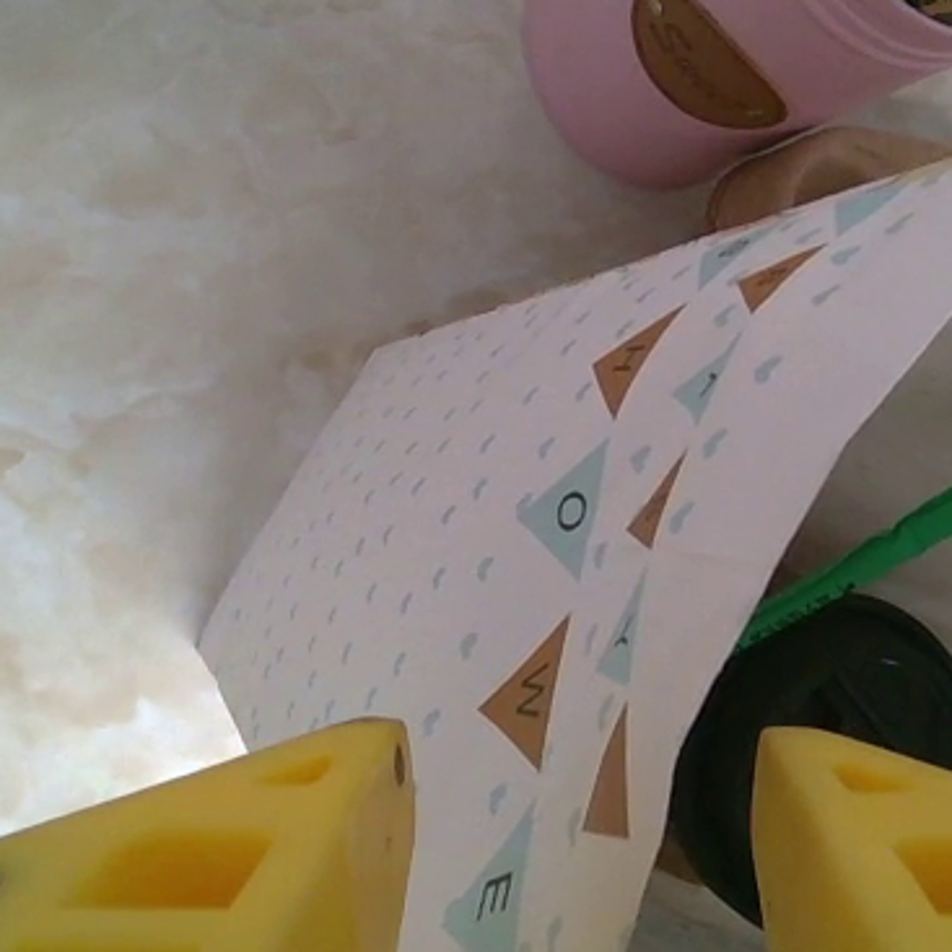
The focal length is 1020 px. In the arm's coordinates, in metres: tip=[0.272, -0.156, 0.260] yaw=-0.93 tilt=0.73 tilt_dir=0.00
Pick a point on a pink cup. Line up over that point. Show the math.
Pink cup: at (706, 22)
Where the gripper would land: (204, 587)
Gap right in the image ≈ 0.112 m
Gap up in the image ≈ 0.161 m
Image right, in the arm's axes = (cos(yaw), sin(yaw)) = (cos(-0.93), sin(-0.93)) = (0.598, -0.802)
Image up, in the arm's axes = (-sin(yaw), cos(yaw)) = (0.802, 0.598)
Move = gap right × image right + gap up × image up = 0.112 × (0.598, -0.802) + 0.161 × (0.802, 0.598) = (0.196, 0.006) m
Target = tip + move = (0.272, -0.156) + (0.196, 0.006) = (0.468, -0.150) m
Distance to move = √(0.196² + 0.006²) = 0.196 m
Lined up to begin with (within 0.02 m)? 0.196 ≥ 0.02, so no
